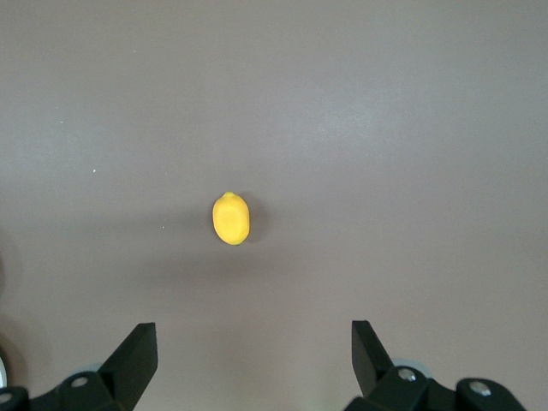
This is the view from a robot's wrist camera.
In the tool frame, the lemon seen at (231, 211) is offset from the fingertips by 2.3 inches left, 0.3 inches up and 15.3 inches forward.
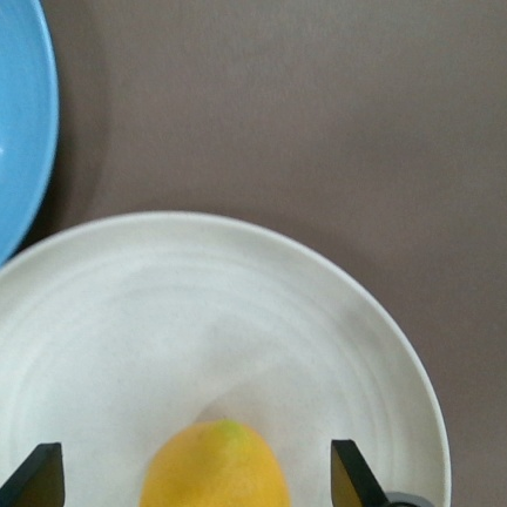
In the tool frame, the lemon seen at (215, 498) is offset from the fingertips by 0.3 inches right, 0.5 inches down and 0.3 inches back.
